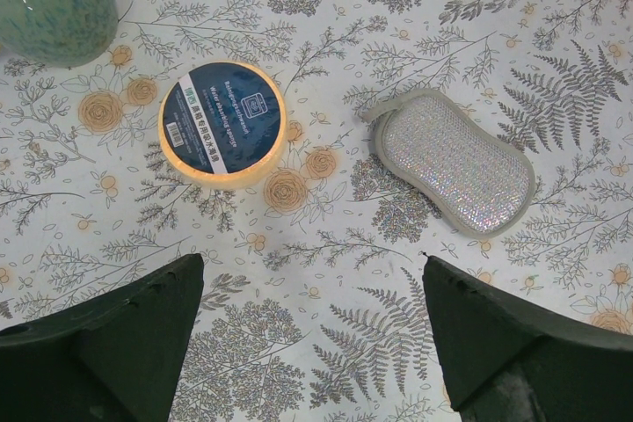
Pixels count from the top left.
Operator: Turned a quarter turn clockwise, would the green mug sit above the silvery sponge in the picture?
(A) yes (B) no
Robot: (A) yes
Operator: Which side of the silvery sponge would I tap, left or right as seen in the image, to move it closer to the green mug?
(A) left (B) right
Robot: (B) right
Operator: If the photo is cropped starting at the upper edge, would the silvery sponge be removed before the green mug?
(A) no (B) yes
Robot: (A) no
